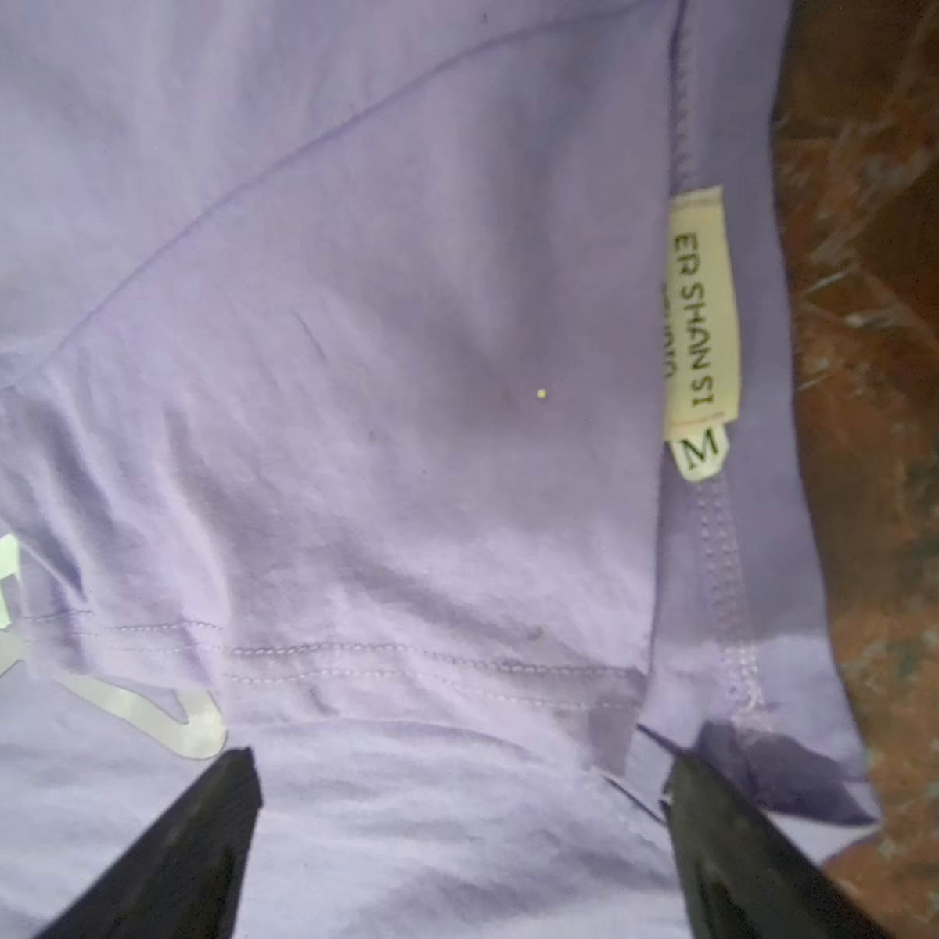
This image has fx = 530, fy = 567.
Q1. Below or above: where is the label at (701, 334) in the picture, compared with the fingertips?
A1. above

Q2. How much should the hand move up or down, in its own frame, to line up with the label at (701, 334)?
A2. 6.4 centimetres up

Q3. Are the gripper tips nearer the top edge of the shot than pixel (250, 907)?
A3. yes

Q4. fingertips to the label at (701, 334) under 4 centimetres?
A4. no

